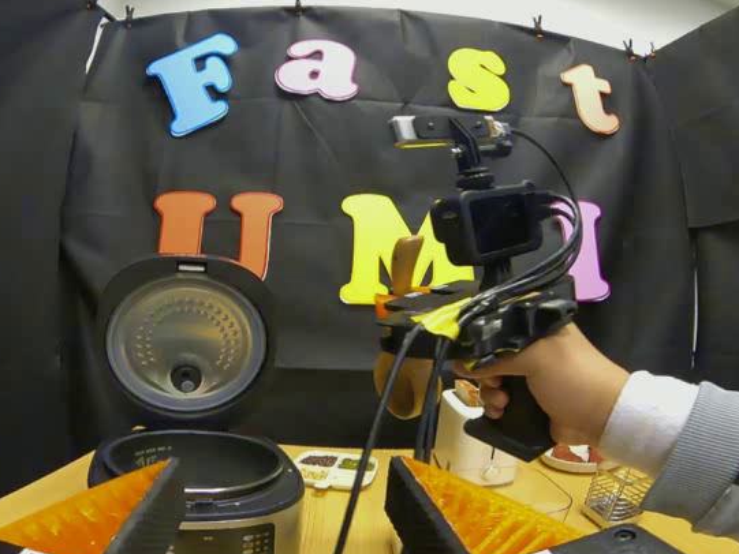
point 202,550 range from camera:
28 cm
sensor-to-point 220,168 distance:
101 cm
point 94,100 vs point 388,2 farther:
Point 388,2
point 614,291 camera distance:
97 cm
point 310,306 depth from viewpoint:
97 cm
depth reading for point 137,122:
100 cm
